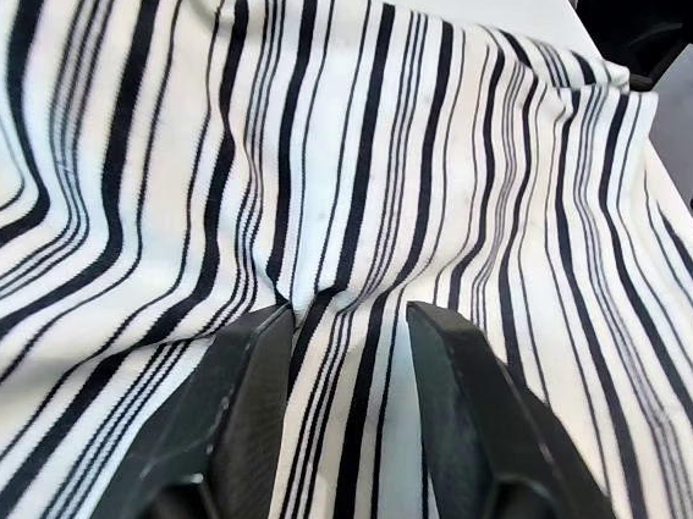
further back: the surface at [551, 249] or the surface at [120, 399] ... The surface at [551, 249]
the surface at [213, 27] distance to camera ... 11.1 cm
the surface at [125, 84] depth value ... 9.6 cm
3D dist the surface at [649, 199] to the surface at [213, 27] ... 16.9 cm
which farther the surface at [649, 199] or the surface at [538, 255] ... The surface at [649, 199]
